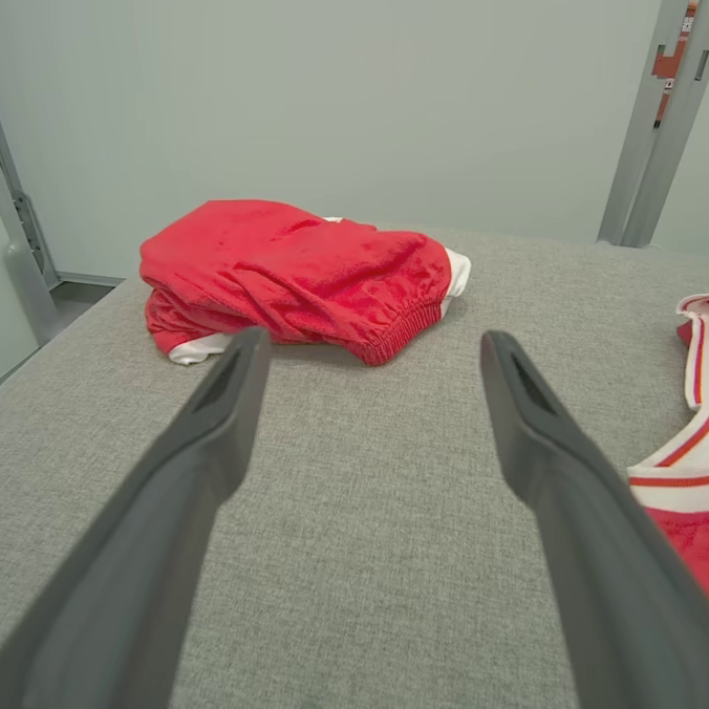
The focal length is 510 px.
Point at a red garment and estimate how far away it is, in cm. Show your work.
Pixel: (249, 265)
Endpoints: (139, 272), (447, 289)
Size in pixels = sqrt((447 - 139)**2 + (289 - 272)**2) = 308 px
True size ~ 18.1 cm
Distance from the camera = focal length * true size / size in pixels = 510 * 18.1 / 308 = 30.0 cm
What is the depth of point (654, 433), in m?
0.25
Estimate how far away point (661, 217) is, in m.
0.71
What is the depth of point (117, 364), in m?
0.31
